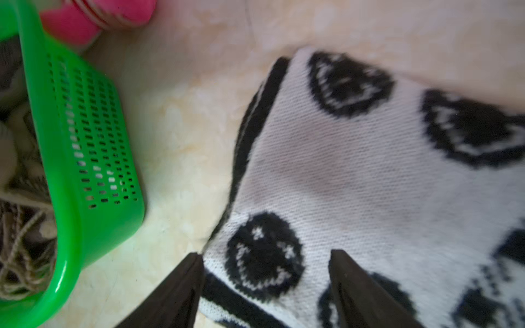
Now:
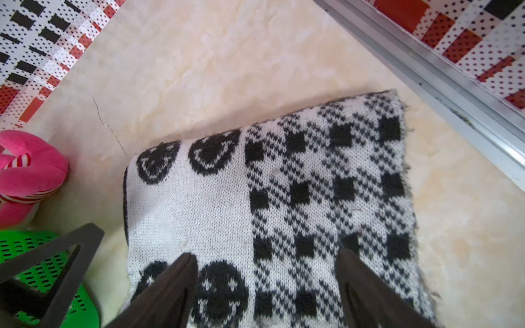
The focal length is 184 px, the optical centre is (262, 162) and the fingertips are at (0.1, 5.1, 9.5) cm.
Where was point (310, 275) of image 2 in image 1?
out of view
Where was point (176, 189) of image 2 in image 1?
[371, 146]
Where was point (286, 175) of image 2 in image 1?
out of view
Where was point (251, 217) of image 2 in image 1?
[487, 261]
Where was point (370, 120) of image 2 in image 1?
out of view
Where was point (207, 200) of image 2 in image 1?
[426, 196]
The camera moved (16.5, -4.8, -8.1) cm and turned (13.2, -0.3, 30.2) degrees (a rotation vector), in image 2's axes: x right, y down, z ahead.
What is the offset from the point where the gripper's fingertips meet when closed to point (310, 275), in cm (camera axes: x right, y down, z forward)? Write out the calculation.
Match in image 1: out of view, so can't triangulate
Estimated depth ≈ 16.9 cm
Right of the camera ≈ 4.5 cm
Down from the camera ≈ 9.7 cm
From the fingertips = (right, down, depth) − fingertips = (4.5, 9.7, 16.9) − (0.1, 5.1, 9.5) = (4.4, 4.6, 7.4) cm
Would the fingertips close on that exact spot? no
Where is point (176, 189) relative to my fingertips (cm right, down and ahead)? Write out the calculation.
Match in image 1: (371, 146)
Lens distortion: small
Corrected for the turn = (371, 146) rotated by (-13.2, 0.3, -30.2) degrees = (358, 135)
Shift in x = 358 − 176 = 182 px
Pixels from centre = 358 − 262 = 96 px
Depth = (focal length × move right − pixels from centre × move ahead) / shift = (184 × 16.5 − 96 × (-8.1)) / 182 = (3036 − (-777.6)) / 182 = 3813.6 / 182 = 21.0 cm
Right of the camera ≈ -9.8 cm
Down from the camera ≈ 2.9 cm
From the fingertips = (right, down, depth) − fingertips = (-9.8, 2.9, 21.0) − (0.1, 5.1, 9.5) = (-9.9, -2.2, 11.5) cm
Would the fingertips close on that exact spot? no
